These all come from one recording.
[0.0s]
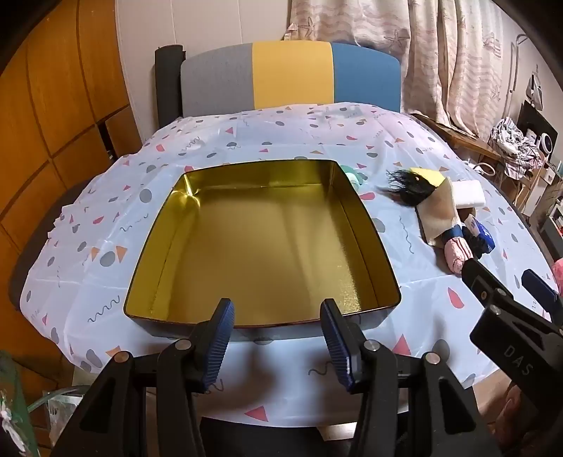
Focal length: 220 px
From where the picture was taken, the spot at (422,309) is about 217 millimetres away.
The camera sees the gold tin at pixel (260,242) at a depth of 298 millimetres.
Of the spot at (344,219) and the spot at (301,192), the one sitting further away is the spot at (301,192).
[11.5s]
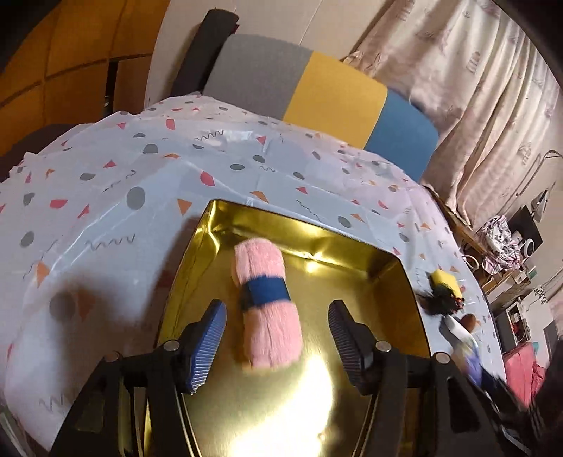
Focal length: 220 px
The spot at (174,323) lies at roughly 170 millimetres from the camera.
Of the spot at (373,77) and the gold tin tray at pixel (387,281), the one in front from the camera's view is the gold tin tray at pixel (387,281).
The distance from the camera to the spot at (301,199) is 389 millimetres.
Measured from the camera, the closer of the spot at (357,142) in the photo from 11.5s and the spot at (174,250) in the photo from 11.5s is the spot at (174,250) in the photo from 11.5s.
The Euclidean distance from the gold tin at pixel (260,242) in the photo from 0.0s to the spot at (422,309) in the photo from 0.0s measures 235 millimetres.
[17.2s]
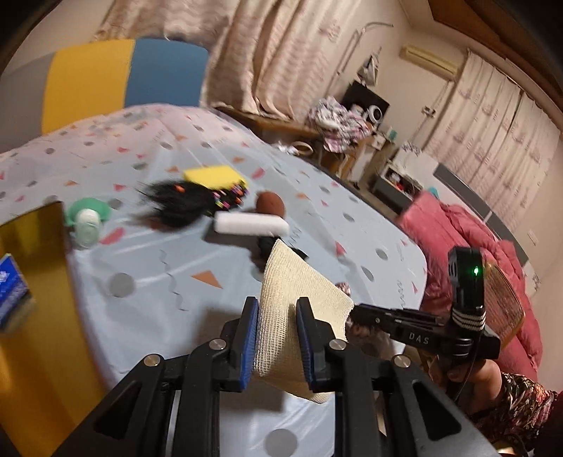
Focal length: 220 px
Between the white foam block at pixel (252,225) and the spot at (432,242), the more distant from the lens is the spot at (432,242).
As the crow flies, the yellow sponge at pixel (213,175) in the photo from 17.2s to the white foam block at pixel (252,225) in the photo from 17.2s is 143 millimetres.
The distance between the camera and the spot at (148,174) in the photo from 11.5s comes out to 263 millimetres.
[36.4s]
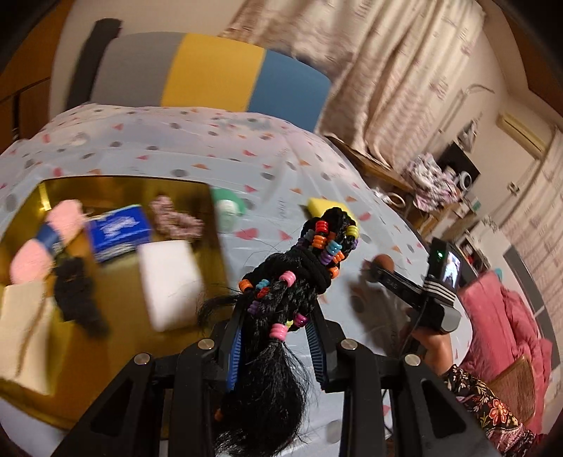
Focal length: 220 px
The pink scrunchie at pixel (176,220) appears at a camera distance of 253 millimetres.
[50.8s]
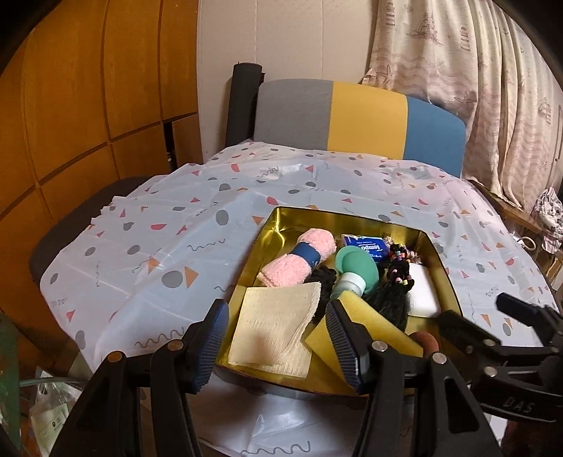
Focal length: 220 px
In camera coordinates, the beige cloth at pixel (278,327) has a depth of 213 millimetres.
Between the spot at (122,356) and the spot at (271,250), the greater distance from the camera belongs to the spot at (271,250).
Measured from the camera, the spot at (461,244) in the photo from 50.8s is 385 millimetres away.
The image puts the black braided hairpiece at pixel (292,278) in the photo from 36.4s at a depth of 104 millimetres.
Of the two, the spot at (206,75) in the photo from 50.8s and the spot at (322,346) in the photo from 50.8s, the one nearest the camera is the spot at (322,346) in the photo from 50.8s.
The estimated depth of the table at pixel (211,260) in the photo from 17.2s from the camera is 256 millimetres.
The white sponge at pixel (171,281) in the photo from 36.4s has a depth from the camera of 186 millimetres.
